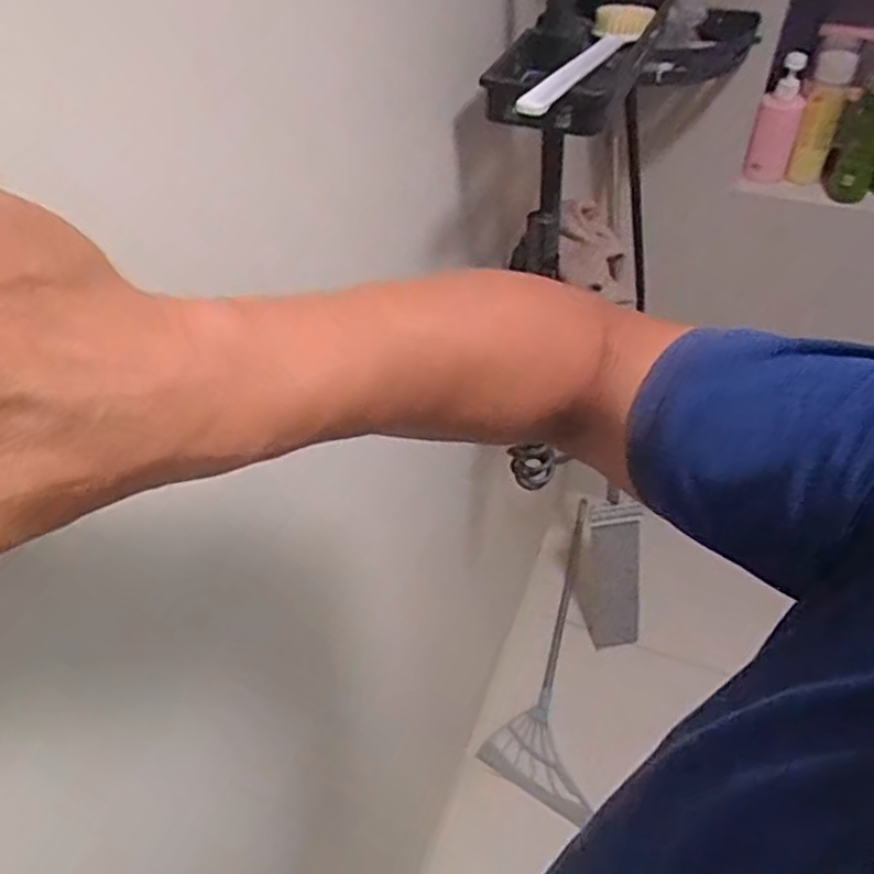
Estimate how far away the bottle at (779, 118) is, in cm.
123.1
